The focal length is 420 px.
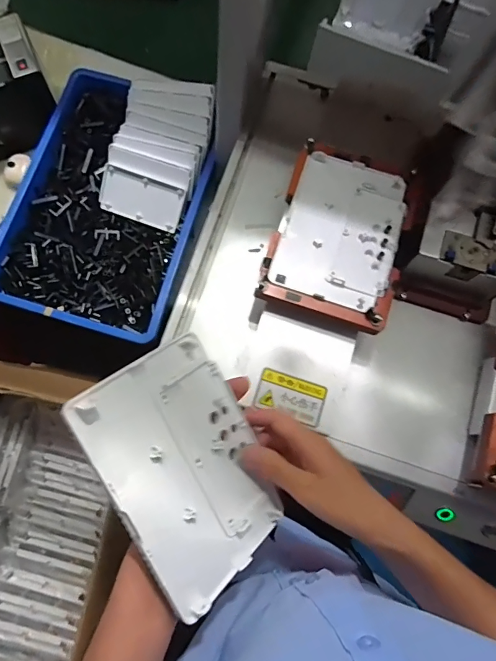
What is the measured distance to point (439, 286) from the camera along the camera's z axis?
0.56 m

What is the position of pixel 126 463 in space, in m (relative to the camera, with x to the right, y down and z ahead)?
(-0.087, 0.095, 0.291)

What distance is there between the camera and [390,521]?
34.8 cm

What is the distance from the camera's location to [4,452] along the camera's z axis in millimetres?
717

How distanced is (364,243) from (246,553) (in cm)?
38.1

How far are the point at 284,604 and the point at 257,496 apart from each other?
0.09 m

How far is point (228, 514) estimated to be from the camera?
1.118 ft

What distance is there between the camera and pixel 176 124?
69.1cm

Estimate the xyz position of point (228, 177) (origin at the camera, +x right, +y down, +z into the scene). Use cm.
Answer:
(-3.0, -21.7, 62.0)

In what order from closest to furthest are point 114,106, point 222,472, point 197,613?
point 197,613 → point 222,472 → point 114,106

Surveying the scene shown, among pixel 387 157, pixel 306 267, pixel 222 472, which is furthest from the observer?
pixel 387 157

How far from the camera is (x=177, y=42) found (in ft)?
3.07

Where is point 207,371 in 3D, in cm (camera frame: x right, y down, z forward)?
(-3.6, 3.6, 36.1)

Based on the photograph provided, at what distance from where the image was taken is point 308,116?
26.03 inches

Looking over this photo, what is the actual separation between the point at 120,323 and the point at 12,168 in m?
0.35

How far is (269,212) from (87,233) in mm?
301

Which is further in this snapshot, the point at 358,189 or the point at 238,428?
the point at 358,189

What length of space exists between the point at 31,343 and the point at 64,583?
68.3 cm

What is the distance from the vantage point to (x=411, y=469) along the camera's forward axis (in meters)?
0.53

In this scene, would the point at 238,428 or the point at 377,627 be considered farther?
the point at 238,428

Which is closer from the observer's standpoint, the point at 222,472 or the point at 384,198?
the point at 222,472

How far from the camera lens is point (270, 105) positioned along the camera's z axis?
2.178 feet

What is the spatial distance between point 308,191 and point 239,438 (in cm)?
33.3
